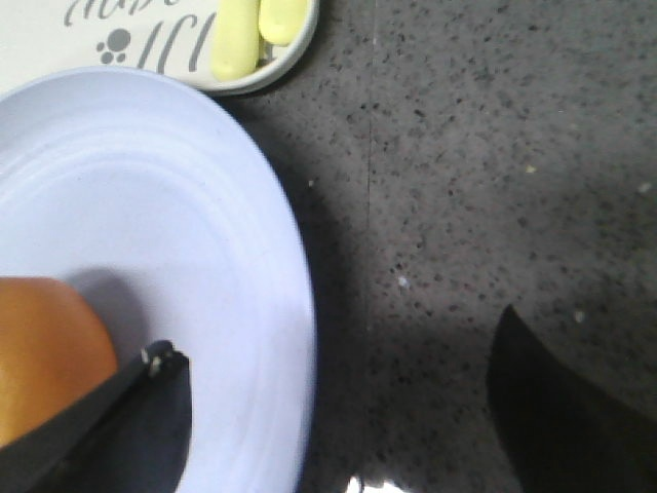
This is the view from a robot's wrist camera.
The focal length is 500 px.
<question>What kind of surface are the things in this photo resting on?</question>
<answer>A dark, speckled stone-like surface</answer>
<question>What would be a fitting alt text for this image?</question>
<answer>A robot gripper's dark fingers reach over a white plate holding a rounded orange object on a dark speckled surface.</answer>
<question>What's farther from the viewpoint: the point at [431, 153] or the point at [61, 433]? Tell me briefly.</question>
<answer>the point at [431, 153]</answer>
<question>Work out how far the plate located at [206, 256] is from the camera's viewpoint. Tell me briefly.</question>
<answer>197 millimetres, roughly.</answer>
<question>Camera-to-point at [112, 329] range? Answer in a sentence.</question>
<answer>I'd say 207 millimetres.</answer>
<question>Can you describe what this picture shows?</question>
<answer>Seen from above, a white plate with a rounded orange object sits on a dark speckled surface beside a pale item with a paw print, lettering and yellow pieces on it, with two dark gripper fingers at the bottom.</answer>
